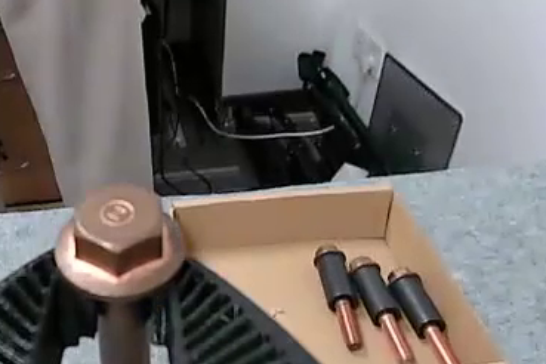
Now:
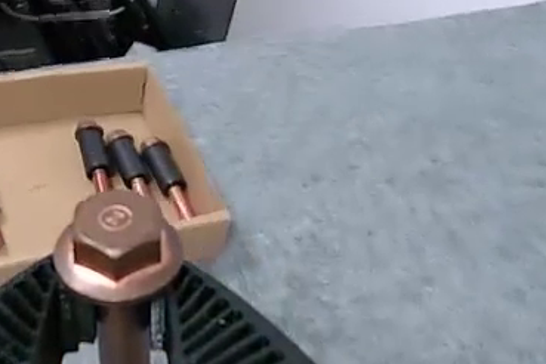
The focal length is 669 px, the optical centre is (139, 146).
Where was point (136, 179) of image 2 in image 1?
[386, 315]
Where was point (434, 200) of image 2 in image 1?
out of view
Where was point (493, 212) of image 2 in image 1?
out of view
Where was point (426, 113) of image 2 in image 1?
out of view
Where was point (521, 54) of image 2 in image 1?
out of view
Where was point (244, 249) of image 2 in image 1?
out of view
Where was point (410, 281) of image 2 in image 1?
out of view
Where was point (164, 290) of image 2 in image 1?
on the gripper
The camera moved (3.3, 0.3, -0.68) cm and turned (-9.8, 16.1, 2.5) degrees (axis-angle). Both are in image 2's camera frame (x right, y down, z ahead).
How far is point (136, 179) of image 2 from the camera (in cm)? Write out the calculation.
In image 1: (386, 315)
Lens distortion: small
Corrected for the turn = (386, 315) rotated by (9.8, -16.1, -2.5) degrees = (188, 184)
Shift in x = 188 - 136 = 52 px
Pixels from centre = 188 - 139 = 49 px
Depth = (focal length × move right - pixels from centre × move ahead) / shift = (669 × 3.3 - 49 × (-0.68)) / 52 = (2207.7 - (-33.32)) / 52 = 2241.02 / 52 = 43.1 cm
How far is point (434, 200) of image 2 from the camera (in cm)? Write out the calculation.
In image 1: out of view, so can't triangulate
Depth by eye ≈ 46.5 cm
